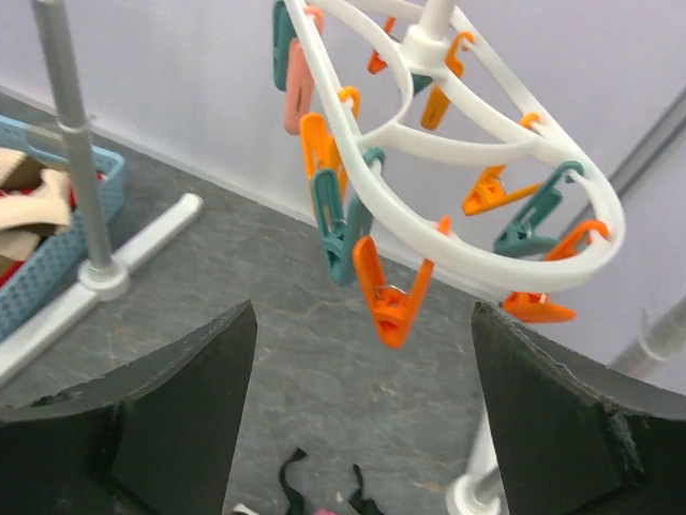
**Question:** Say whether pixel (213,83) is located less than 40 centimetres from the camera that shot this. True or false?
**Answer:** false

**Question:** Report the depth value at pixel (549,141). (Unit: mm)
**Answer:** 229 millimetres

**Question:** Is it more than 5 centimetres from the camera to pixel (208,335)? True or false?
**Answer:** true

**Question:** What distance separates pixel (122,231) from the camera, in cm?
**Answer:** 69.3 centimetres

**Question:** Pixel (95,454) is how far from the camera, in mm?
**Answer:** 64 millimetres

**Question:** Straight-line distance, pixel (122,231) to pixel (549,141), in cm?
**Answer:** 63.0 centimetres

